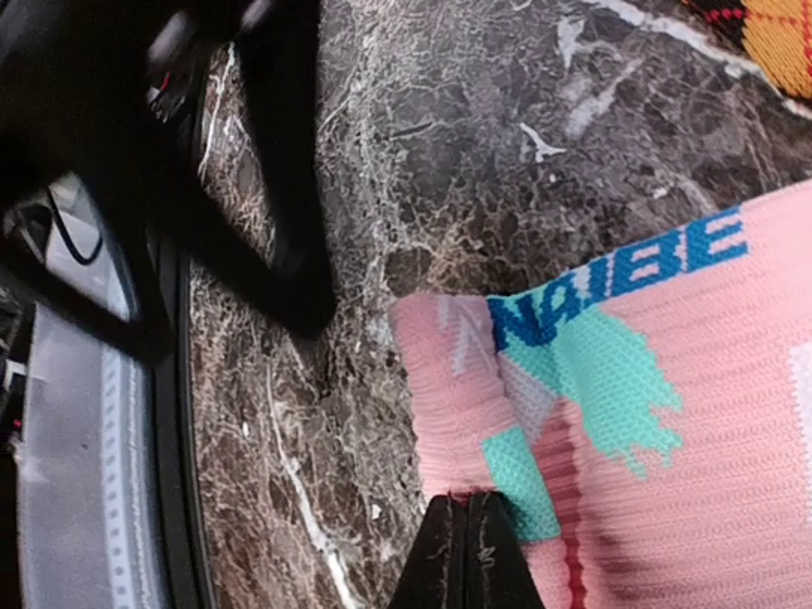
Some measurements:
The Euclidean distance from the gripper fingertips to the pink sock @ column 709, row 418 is 5.1 centimetres.
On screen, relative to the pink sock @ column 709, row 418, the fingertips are lower.
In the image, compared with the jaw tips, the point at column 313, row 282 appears higher.
